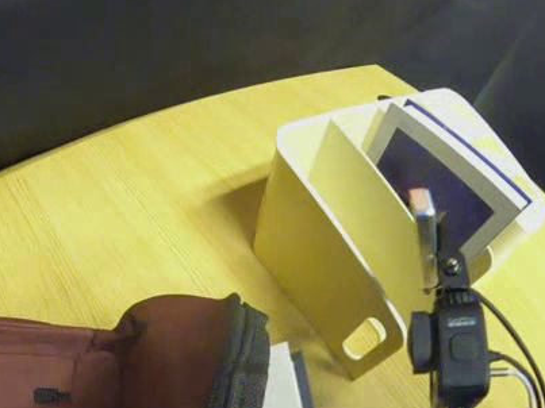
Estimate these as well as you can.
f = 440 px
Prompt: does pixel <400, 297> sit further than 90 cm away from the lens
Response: no

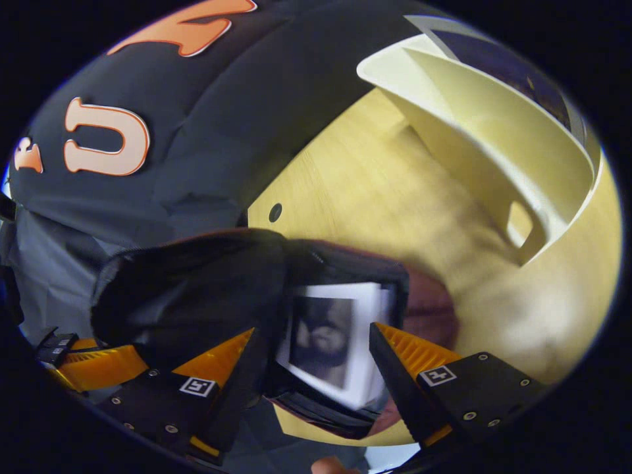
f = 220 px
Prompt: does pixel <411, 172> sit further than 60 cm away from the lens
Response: no

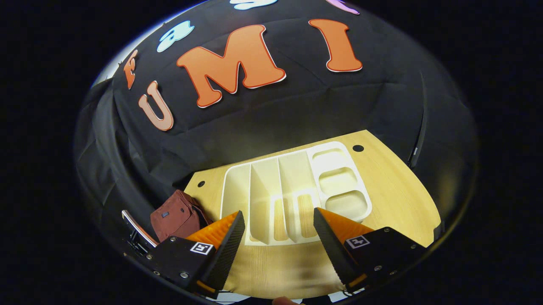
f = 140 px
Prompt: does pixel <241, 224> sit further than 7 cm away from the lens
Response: yes

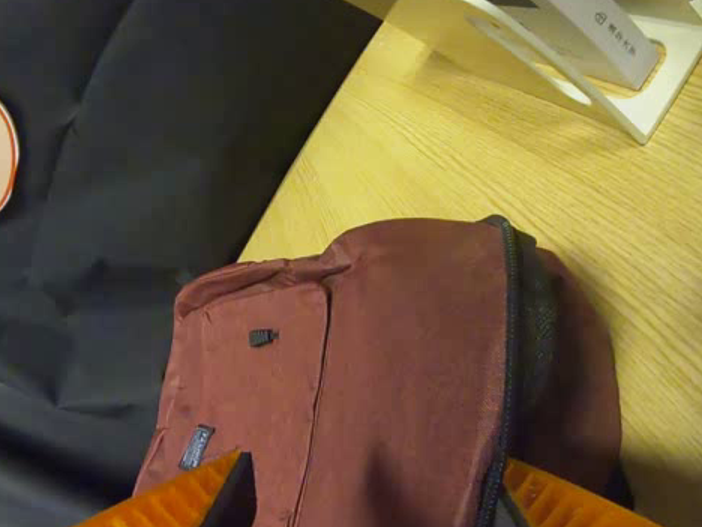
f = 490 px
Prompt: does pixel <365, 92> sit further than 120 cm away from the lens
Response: no

